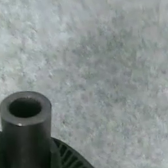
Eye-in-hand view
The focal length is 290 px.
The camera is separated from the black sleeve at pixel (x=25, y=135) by 11.0 centimeters.
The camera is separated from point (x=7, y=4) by 28.3 centimeters.
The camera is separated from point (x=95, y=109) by 28.9 centimeters.
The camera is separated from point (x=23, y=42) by 28.2 centimeters.
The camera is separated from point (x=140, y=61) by 30.4 centimeters.
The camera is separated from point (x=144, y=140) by 29.5 centimeters.
